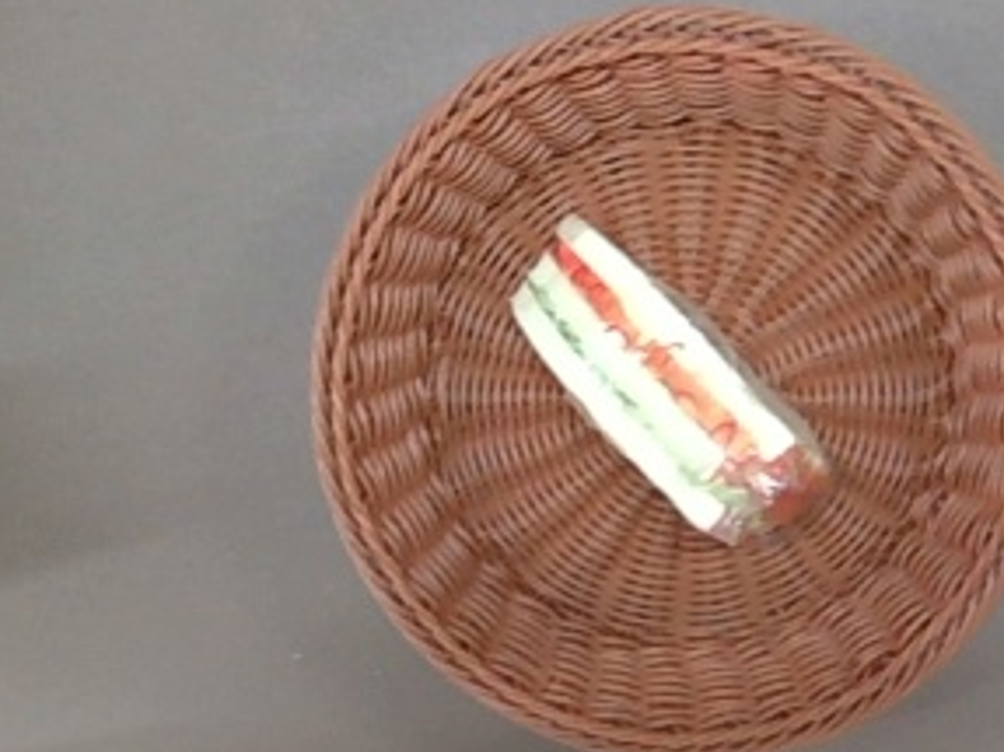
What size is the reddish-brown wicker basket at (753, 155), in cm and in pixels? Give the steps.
Actual size ≈ 29.1 cm
Opposite edges: (423, 650), (952, 121)
Size in pixels = √((952 − 423)² + (650 − 121)²) = 748 px
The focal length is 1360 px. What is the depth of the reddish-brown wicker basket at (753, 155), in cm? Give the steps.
Distance from the camera = focal length × actual size / size in pixels = 1360 × 29.1 / 748 = 52.9 cm
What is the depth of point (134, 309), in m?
0.576
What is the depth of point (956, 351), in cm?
56.2
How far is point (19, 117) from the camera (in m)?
0.558
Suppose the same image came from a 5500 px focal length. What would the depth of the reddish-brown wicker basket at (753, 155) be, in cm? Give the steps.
Distance from the camera = focal length × actual size / size in pixels = 5500 × 29.1 / 748 = 214.0 cm
